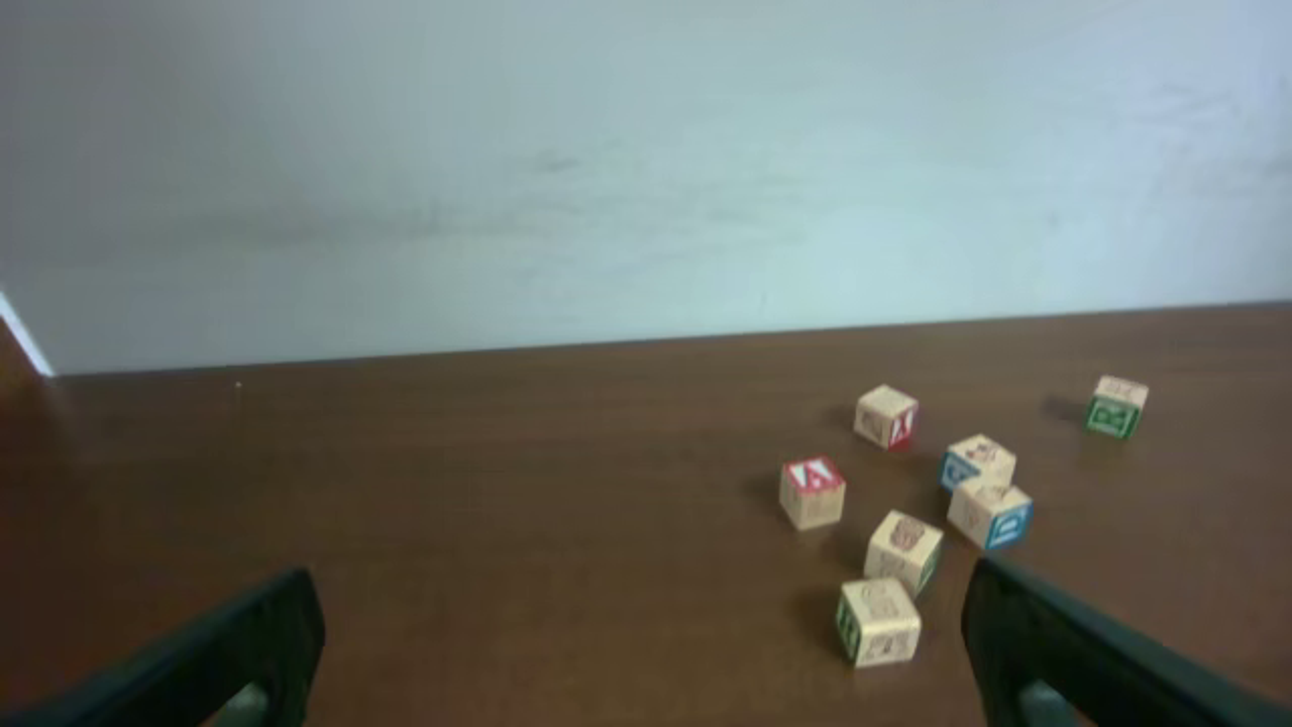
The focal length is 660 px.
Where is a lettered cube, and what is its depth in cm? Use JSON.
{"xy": [1119, 396], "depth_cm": 47.2}
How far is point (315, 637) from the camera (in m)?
0.10
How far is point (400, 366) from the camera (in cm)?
62.4
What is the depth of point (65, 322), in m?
0.62
